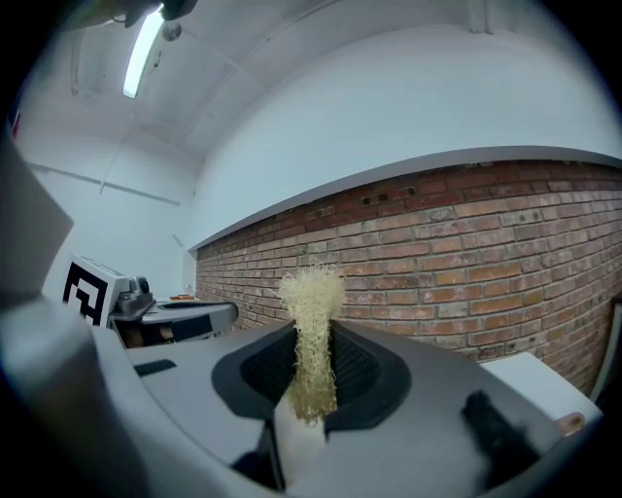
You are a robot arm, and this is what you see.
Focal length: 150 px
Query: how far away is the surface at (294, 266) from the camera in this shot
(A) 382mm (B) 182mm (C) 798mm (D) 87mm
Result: (C) 798mm
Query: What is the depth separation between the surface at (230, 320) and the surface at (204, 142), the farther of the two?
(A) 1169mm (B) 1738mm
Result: (B) 1738mm
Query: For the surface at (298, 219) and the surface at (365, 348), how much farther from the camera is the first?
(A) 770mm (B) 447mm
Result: (A) 770mm
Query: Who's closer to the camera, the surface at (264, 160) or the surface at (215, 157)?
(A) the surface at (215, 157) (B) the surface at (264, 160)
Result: (B) the surface at (264, 160)
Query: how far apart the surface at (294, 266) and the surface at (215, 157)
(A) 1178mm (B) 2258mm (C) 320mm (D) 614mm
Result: (B) 2258mm
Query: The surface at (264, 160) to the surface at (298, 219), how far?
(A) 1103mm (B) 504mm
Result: (B) 504mm
